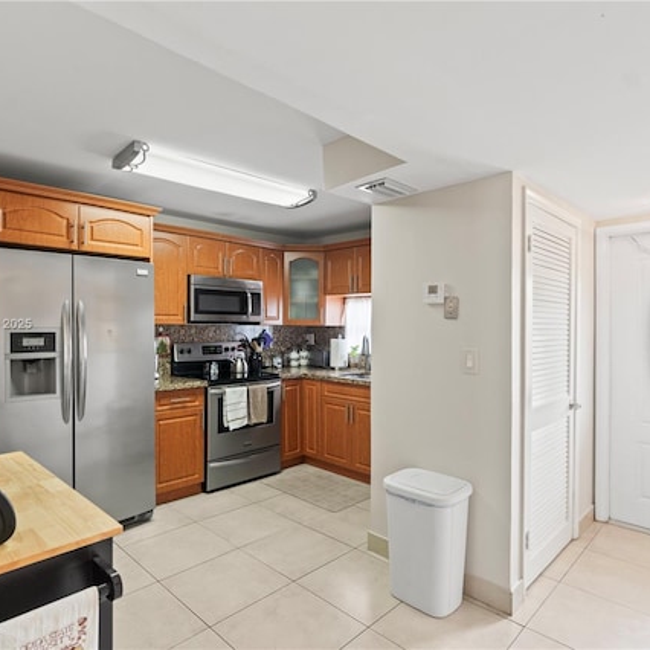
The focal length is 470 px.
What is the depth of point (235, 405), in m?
3.928
